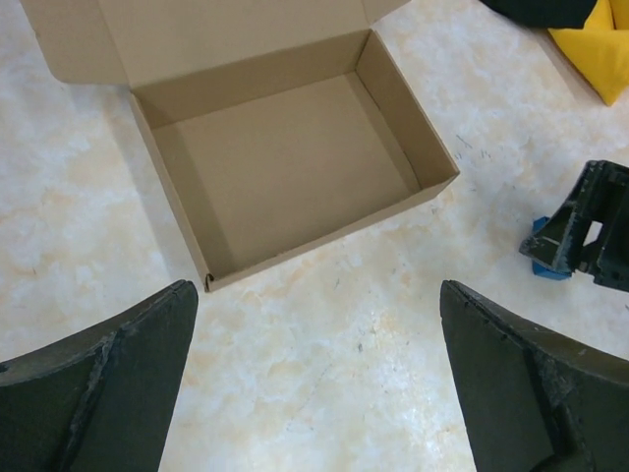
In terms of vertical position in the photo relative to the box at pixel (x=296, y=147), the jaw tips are further down.
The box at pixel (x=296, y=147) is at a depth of 45.3 cm.
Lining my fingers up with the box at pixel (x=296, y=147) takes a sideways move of 2.2 cm to the left.
